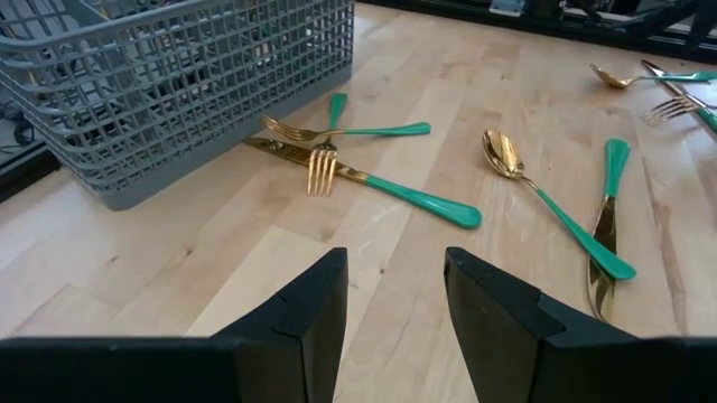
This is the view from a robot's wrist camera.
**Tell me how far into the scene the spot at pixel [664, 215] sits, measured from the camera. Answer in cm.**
29.8 cm

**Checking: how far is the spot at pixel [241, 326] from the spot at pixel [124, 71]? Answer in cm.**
24.8 cm

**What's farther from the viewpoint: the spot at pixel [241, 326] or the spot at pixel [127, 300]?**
the spot at pixel [127, 300]

